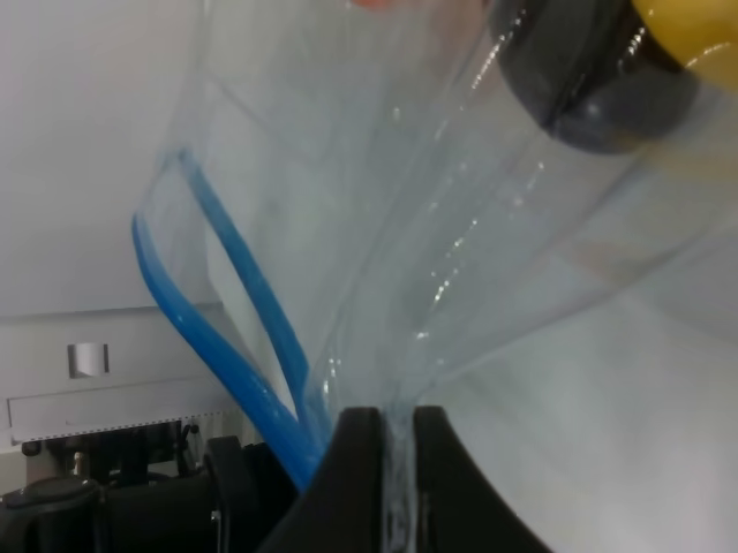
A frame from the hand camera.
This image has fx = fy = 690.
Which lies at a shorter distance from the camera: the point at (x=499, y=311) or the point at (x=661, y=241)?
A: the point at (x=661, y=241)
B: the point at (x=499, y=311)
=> A: the point at (x=661, y=241)
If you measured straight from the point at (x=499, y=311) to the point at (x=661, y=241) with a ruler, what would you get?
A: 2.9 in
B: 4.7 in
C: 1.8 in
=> A: 2.9 in
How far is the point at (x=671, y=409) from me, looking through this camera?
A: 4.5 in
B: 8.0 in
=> B: 8.0 in
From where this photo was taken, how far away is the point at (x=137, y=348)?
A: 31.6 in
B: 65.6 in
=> B: 65.6 in
